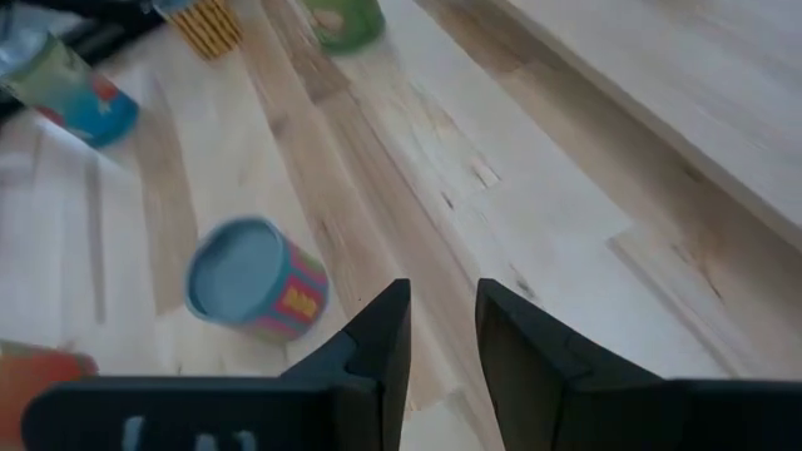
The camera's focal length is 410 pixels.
the small can near (257, 282) grasp width:
8.1cm
the small can near (257, 282) depth:
22.7cm
